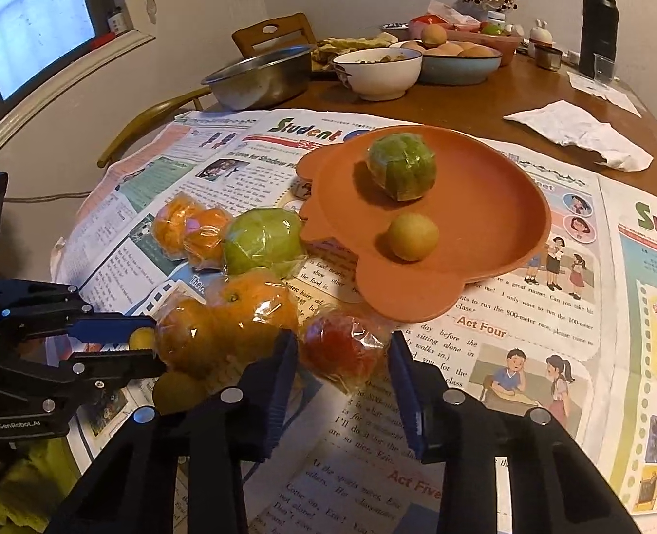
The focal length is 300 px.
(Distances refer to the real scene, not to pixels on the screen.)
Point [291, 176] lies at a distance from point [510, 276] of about 182 millimeters.
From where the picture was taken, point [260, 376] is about 90 millimeters away.
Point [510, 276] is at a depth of 142 millimeters.
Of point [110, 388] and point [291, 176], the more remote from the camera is point [291, 176].
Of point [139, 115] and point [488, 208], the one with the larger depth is point [139, 115].
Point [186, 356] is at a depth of 122 millimeters.
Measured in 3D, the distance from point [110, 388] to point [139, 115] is 1074 millimeters.
